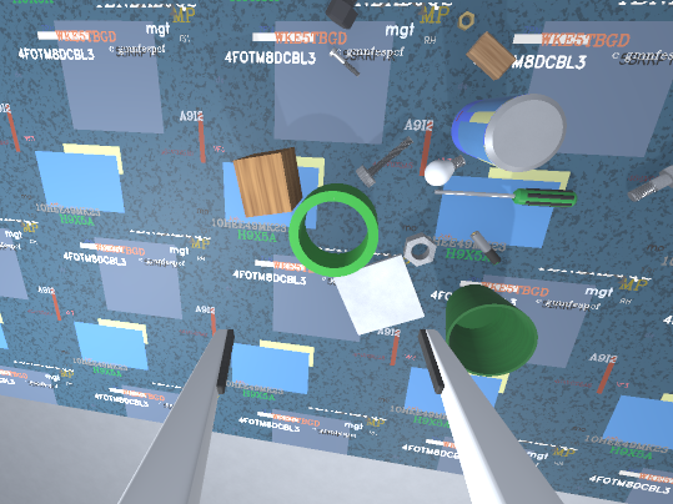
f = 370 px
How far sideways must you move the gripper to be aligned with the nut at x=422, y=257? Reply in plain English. 13.1 cm right, approximately.
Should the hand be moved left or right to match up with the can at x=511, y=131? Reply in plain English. Easy: right.
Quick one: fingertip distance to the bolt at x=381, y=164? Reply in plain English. It measures 29.0 cm.
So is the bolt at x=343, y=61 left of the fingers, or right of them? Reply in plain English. Looks like right.
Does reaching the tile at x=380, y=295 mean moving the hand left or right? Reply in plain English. Right.
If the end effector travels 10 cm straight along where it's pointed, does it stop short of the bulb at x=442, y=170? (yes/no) yes
